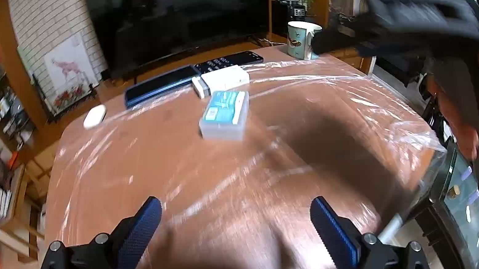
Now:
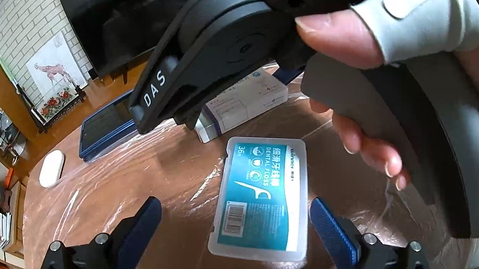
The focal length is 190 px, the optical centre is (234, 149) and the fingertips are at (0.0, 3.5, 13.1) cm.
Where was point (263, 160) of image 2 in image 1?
[227, 96]
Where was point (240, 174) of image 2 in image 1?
[216, 101]
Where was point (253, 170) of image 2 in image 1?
[222, 99]
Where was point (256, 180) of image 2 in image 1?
[223, 102]
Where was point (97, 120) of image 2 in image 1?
[138, 86]
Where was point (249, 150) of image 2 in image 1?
[222, 93]
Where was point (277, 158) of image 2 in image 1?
[234, 95]
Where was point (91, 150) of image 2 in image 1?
[133, 102]
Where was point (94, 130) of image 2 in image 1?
[136, 90]
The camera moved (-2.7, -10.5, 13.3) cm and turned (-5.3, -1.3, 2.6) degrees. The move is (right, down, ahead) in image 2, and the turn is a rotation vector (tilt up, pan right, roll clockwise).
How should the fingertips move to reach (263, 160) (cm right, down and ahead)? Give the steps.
Match in image 1: (227, 96)
Lens distortion: small
Corrected for the turn = (227, 96) rotated by (5.3, 1.3, -2.6) degrees = (228, 77)
Parallax in y = 77 − 160 = -83 px
Pixels from centre = 77 − 149 = -72 px
Depth = (focal length × move down − pixels from centre × move ahead) ÷ parallax = (190 × (-10.5) − (-72) × 13.3) ÷ (-83) = (-1995 − (-957.6)) ÷ (-83) = -1037.4 ÷ (-83) = 12.5 cm
Right of the camera = (x − centre x) × depth ÷ focal length = (263 − 234) × 12.5 ÷ 190 = 1.9 cm
Down from the camera = (y − centre y) × depth ÷ focal length = (160 − 149) × 12.5 ÷ 190 = 0.7 cm
Offset = (right, down, depth) − fingertips = (1.9, 0.7, 12.5) − (0.0, 3.5, 13.1) = (1.9, -2.8, -0.6) cm
Between the fingers? no
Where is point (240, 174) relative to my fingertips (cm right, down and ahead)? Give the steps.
Match in image 1: (216, 101)
Lens distortion: small
Corrected for the turn = (216, 101) rotated by (5.3, 1.3, -2.6) degrees = (217, 83)
Parallax in y = 83 − 174 = -91 px
Pixels from centre = 83 − 149 = -66 px
Depth = (focal length × move down − pixels from centre × move ahead) ÷ parallax = (190 × (-10.5) − (-66) × 13.3) ÷ (-91) = (-1995 − (-877.8)) ÷ (-91) = -1117.2 ÷ (-91) = 12.3 cm
Right of the camera = (x − centre x) × depth ÷ focal length = (240 − 234) × 12.3 ÷ 190 = 0.4 cm
Down from the camera = (y − centre y) × depth ÷ focal length = (174 − 149) × 12.3 ÷ 190 = 1.6 cm
Offset = (right, down, depth) − fingertips = (0.4, 1.6, 12.3) − (0.0, 3.5, 13.1) = (0.4, -1.9, -0.8) cm
Between the fingers? no
